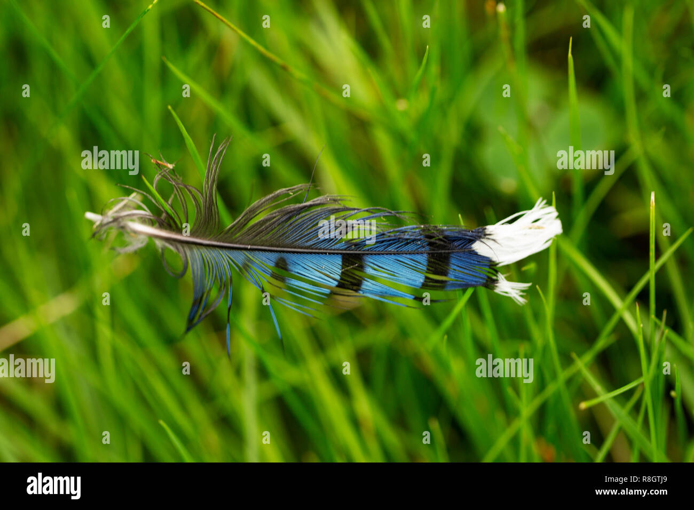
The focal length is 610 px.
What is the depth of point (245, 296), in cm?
12.6
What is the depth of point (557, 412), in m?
0.111
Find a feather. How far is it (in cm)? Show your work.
Pixel: (317, 245)
Endpoints: (95, 228), (543, 248)
Apparent size = √((543 − 95)² + (248 − 228)²) = 448 px
Real size ≈ 6.8 cm
Depth = focal length × real size / apparent size = 610 × 6.8 / 448 = 9.3 cm
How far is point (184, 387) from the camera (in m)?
0.126
